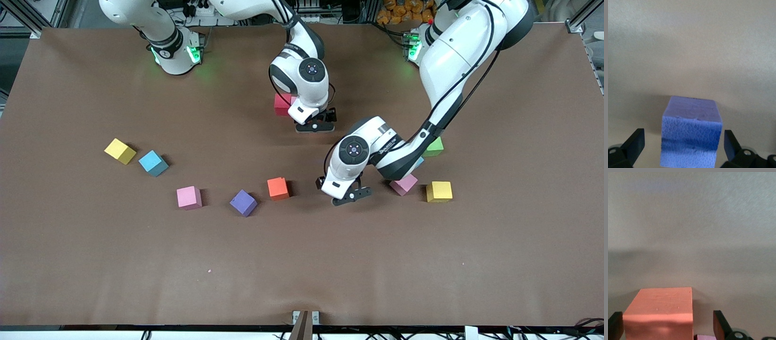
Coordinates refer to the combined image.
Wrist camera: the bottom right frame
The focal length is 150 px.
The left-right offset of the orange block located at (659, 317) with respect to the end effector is 0.006 metres left.
